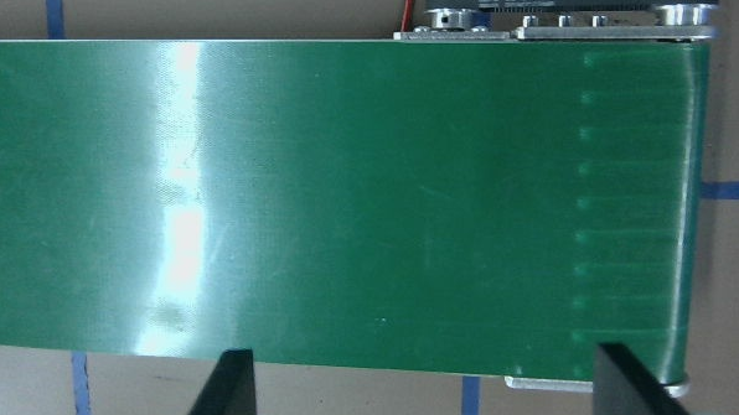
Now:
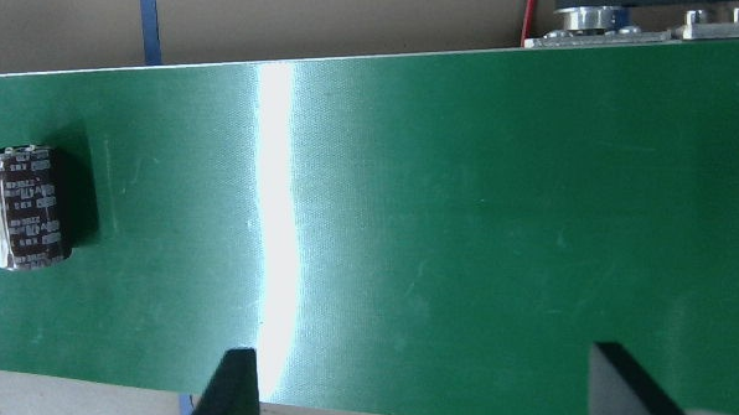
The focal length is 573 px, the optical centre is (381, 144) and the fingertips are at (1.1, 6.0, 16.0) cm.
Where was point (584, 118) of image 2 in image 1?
[442, 101]
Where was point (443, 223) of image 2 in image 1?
[323, 194]
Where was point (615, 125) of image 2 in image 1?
[467, 108]
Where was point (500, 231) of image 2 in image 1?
[371, 200]
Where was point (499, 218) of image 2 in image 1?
[371, 189]
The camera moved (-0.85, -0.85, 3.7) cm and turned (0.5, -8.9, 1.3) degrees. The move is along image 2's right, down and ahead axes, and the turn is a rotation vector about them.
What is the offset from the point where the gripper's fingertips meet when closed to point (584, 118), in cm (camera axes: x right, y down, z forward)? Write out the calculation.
In image 1: (442, 101)
Lens distortion: small
With the camera's turn undone = (442, 101) rotated by (-0.5, 8.9, -1.3) degrees = (533, 102)
Shift in x = 533 − 584 = -51 px
Pixels from centre = 533 − 381 = 152 px
Depth = (focal length × move right − pixels from centre × move ahead) / shift = (573 × (-0.85) − 152 × 3.7) / (-51) = (-487.05 − 562.4) / (-51) = -1049.45 / (-51) = 20.6 cm
Right of the camera = (x − centre x) × depth / focal length = (584 − 381) × 20.6 / 573 = 7.3 cm
Down from the camera = (y − centre y) × depth / focal length = (118 − 144) × 20.6 / 573 = -0.9 cm
Offset = (right, down, depth) − fingertips = (7.3, -0.9, 20.6) − (1.1, 6.0, 16.0) = (6.2, -6.9, 4.6) cm
Between the fingers? no
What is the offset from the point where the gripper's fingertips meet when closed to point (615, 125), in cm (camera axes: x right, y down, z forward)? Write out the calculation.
In image 1: (467, 108)
Lens distortion: small
With the camera's turn undone = (467, 108) rotated by (-0.5, 8.9, -1.3) degrees = (560, 109)
Shift in x = 560 − 615 = -55 px
Pixels from centre = 560 − 381 = 179 px
Depth = (focal length × move right − pixels from centre × move ahead) / shift = (573 × (-0.85) − 179 × 3.7) / (-55) = (-487.05 − 662.3) / (-55) = -1149.35 / (-55) = 20.9 cm
Right of the camera = (x − centre x) × depth / focal length = (615 − 381) × 20.9 / 573 = 8.5 cm
Down from the camera = (y − centre y) × depth / focal length = (125 − 144) × 20.9 / 573 = -0.7 cm
Offset = (right, down, depth) − fingertips = (8.5, -0.7, 20.9) − (1.1, 6.0, 16.0) = (7.4, -6.7, 4.9) cm
Between the fingers? no
